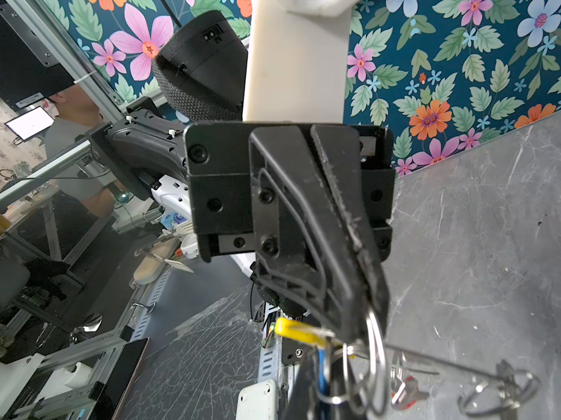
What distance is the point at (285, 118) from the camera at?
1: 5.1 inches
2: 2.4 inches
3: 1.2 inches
1
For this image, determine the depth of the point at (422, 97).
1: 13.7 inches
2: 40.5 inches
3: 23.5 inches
3
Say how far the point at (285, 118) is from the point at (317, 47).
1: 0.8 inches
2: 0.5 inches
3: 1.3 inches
3
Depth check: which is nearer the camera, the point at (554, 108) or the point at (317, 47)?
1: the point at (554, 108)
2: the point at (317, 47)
2
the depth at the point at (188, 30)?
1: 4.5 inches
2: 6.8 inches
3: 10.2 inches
2
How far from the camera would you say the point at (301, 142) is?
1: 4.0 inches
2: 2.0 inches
1
